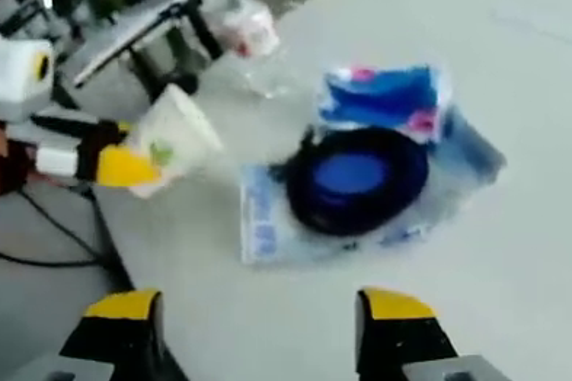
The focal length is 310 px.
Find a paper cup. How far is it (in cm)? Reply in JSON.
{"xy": [173, 134], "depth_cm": 22.9}
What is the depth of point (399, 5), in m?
0.47
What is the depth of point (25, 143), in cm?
18.8
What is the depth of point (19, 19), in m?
2.89
